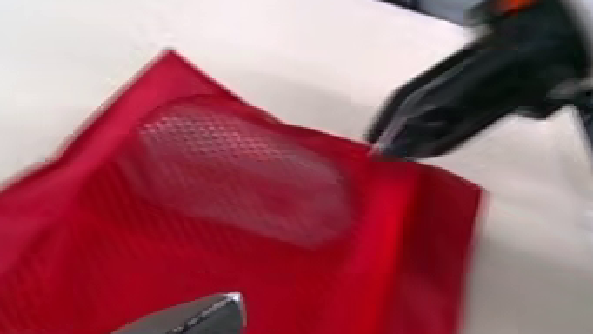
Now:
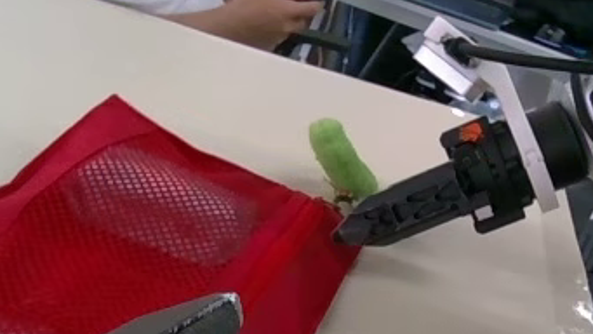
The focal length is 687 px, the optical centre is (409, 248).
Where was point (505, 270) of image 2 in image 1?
[518, 175]
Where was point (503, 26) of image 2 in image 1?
out of view
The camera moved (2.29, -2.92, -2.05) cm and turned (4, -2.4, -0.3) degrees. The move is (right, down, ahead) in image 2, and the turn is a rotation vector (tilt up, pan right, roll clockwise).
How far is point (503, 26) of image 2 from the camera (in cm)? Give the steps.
In image 1: out of view, so can't triangulate
Depth by eye ≈ 140.8 cm
